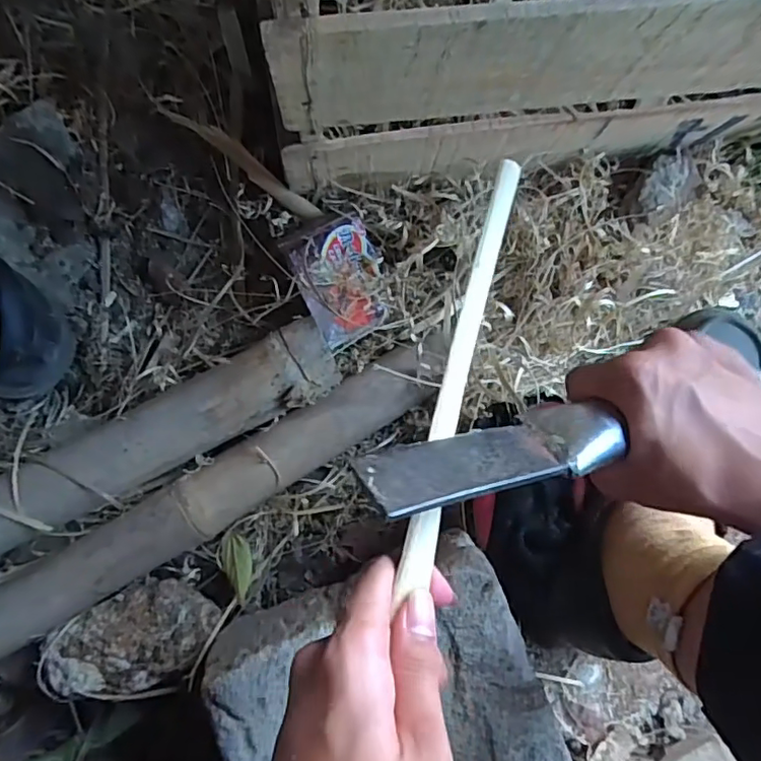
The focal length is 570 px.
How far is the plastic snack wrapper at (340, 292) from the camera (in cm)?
42.6
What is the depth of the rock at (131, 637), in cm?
40.8
